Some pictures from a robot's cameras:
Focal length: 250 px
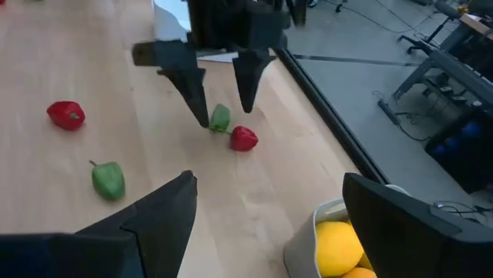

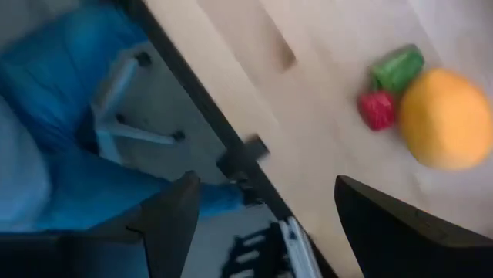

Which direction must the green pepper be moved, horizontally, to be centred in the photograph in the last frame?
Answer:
left
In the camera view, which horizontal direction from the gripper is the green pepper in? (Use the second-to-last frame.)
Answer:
left
